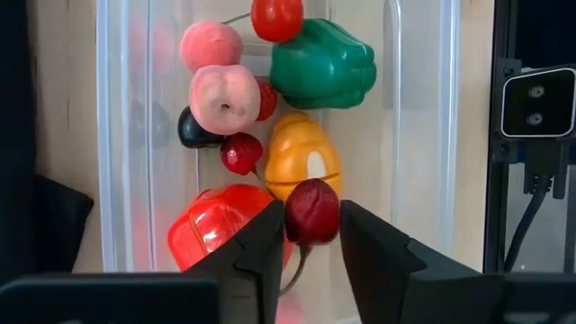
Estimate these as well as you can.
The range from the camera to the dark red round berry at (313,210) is 0.09 metres.
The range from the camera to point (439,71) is 0.21 metres.
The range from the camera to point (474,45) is 0.22 metres.
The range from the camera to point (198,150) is 0.17 metres.
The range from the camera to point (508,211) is 0.23 metres.
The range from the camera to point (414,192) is 0.21 metres.
